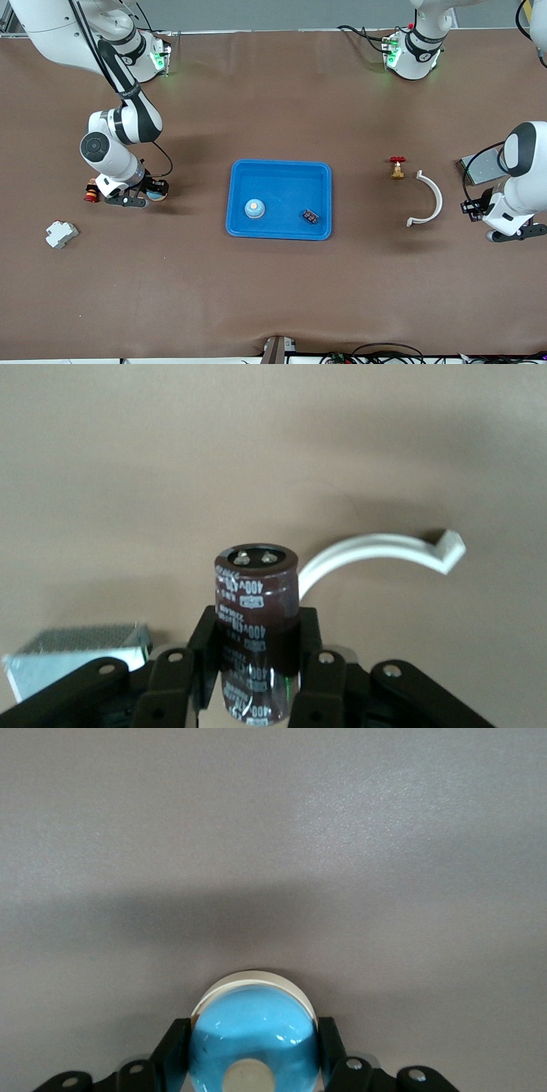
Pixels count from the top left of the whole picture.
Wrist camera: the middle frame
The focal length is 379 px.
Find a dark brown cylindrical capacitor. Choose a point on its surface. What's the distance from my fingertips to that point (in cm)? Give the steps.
Where the fingertips would meet: at (259, 641), depth ≈ 16.4 cm
Dark brown cylindrical capacitor: at (254, 616), depth ≈ 12.8 cm
Ahead = object depth - fingertip depth = 12.8 - 16.4 = -3.6 cm
Right of the fingertips ≈ 0.1 cm
Down from the fingertips ≈ -2.2 cm
Total distance = sqrt(ahead^2 + right^2 + down^2) = sqrt((-3.6)^2 + 0.1^2 + (-2.2)^2) = 4.2 cm
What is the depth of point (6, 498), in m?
0.326
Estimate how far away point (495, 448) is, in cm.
27.5
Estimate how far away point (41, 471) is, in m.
0.316
